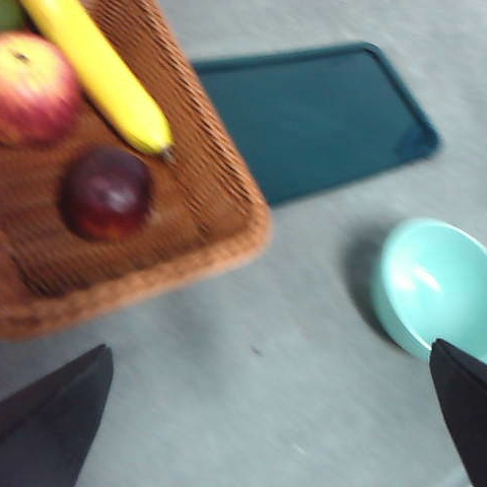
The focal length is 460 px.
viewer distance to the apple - 29.3 cm
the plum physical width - 5.8 cm
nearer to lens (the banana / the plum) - the plum
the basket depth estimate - 33.8 cm
